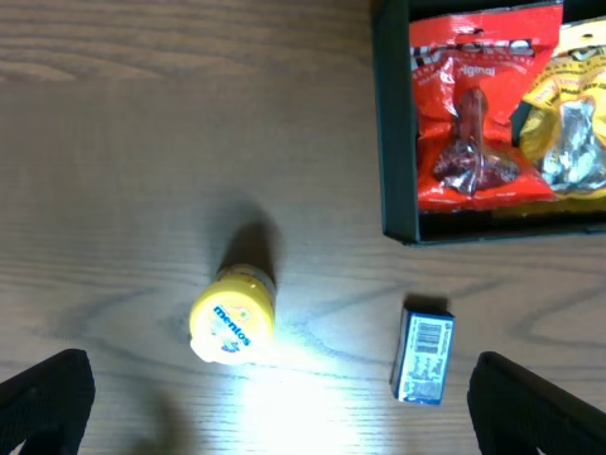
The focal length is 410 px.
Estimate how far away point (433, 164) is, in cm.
31.0
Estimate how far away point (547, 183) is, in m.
0.301
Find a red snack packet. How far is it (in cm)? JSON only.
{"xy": [480, 56], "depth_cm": 28.7}
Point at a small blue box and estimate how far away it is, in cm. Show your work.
Location: (427, 329)
Opposite edges: (414, 402), (429, 313)
Apparent size = sqrt((429 - 414)^2 + (402 - 313)^2) = 90 px
Physical size ≈ 7.6 cm
Depth = focal length * physical size / apparent size = 410 * 7.6 / 90 = 34.6 cm
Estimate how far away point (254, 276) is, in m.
0.309
